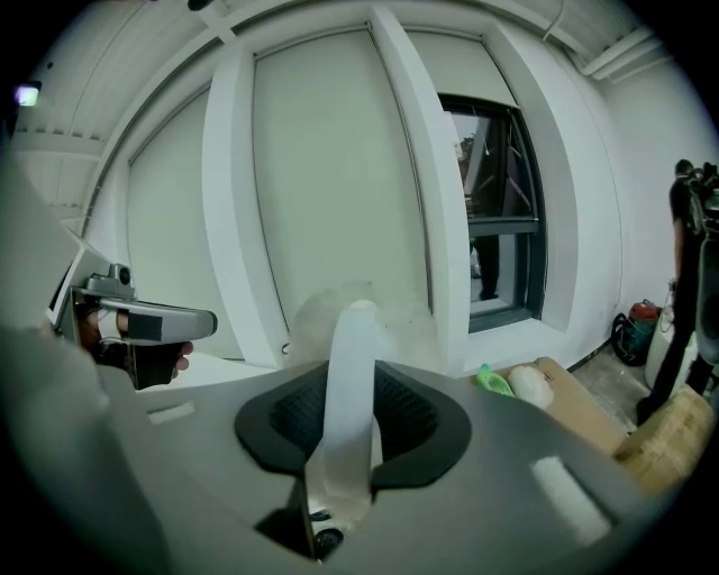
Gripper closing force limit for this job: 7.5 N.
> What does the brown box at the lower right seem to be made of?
Cardboard
> depth of the point at [327, 220]
about 30 inches
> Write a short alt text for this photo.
A fisheye view from a gripper camera shows a white room with tall covered windows and a person standing at the right.
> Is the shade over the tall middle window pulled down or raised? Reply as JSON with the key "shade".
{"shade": "pulled down"}
> What's the range from the camera to the point seen at [349, 382]?
about 3 inches
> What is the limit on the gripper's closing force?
The gripper's closing force is limited to 7.5 N.
